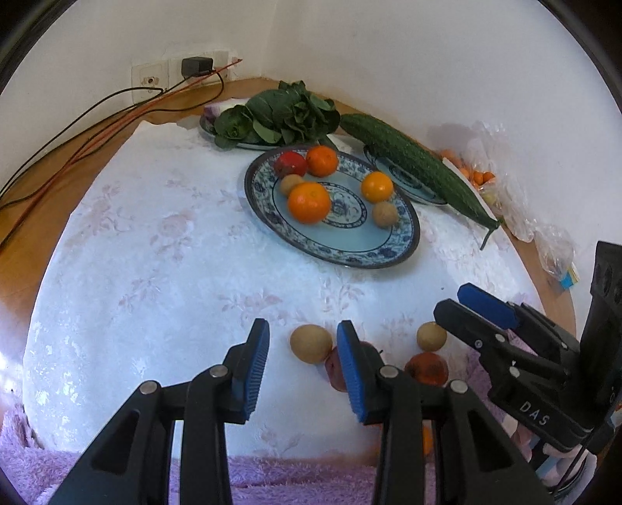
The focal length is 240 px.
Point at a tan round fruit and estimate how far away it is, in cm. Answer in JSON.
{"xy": [310, 340], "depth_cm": 12.8}
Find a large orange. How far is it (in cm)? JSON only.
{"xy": [310, 199], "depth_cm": 18.0}
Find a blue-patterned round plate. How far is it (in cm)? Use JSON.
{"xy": [413, 183], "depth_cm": 30.7}
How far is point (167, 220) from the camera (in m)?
0.17
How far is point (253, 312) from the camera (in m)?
0.15
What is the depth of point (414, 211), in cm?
23.0
